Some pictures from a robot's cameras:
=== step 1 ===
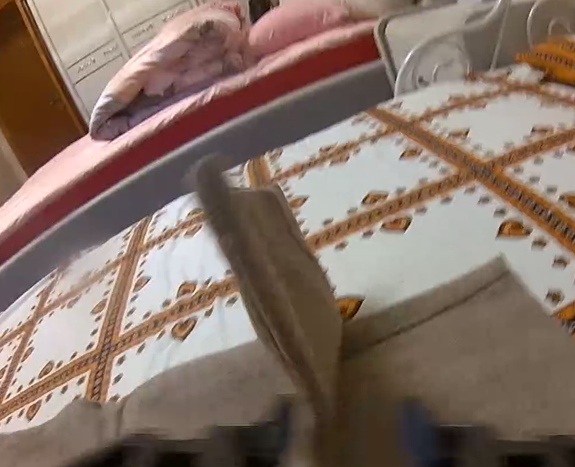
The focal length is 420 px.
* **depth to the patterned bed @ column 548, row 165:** 13.7 inches
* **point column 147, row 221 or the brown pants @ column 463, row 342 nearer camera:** the brown pants @ column 463, row 342
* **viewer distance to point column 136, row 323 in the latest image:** 16.1 inches
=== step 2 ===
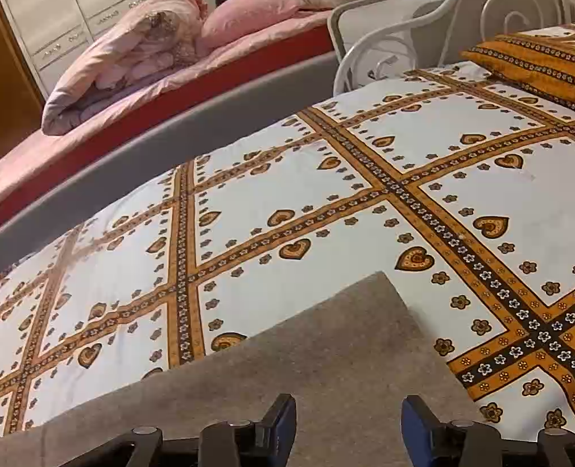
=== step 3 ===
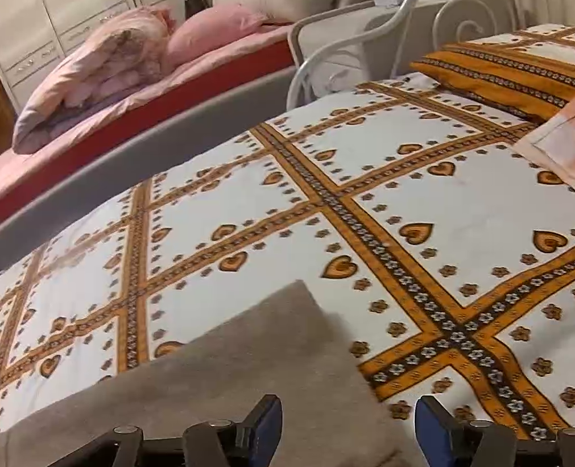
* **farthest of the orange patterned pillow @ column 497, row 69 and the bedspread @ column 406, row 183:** the orange patterned pillow
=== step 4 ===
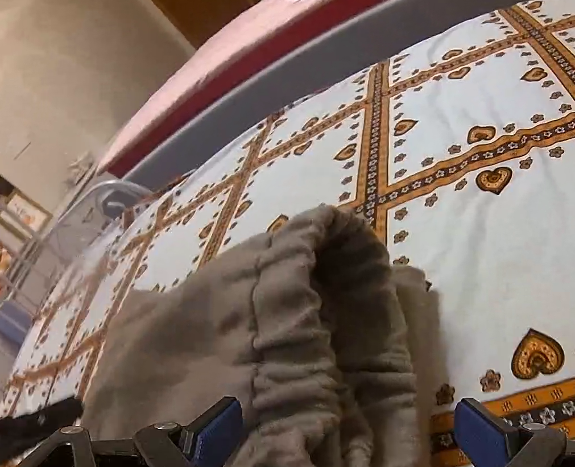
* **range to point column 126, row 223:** 33.8 inches
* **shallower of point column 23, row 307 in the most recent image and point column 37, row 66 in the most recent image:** point column 23, row 307 in the most recent image
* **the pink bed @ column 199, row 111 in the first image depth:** 46.8 inches
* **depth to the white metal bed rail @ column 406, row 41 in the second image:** 27.5 inches
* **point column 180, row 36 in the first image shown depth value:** 47.4 inches
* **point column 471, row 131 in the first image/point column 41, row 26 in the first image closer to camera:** point column 471, row 131 in the first image
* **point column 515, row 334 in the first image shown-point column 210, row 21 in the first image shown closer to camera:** point column 515, row 334 in the first image shown
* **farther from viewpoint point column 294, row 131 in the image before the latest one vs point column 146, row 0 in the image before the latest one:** point column 146, row 0 in the image before the latest one
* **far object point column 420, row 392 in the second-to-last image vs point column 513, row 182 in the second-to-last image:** point column 513, row 182 in the second-to-last image
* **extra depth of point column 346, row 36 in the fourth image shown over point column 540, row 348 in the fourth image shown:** 33.9 inches
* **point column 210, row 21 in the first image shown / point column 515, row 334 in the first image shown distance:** 50.4 inches
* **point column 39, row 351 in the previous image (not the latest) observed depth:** 14.9 inches
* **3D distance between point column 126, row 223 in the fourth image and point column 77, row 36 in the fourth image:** 131.1 inches
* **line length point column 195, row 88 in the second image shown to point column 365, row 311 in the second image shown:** 41.5 inches
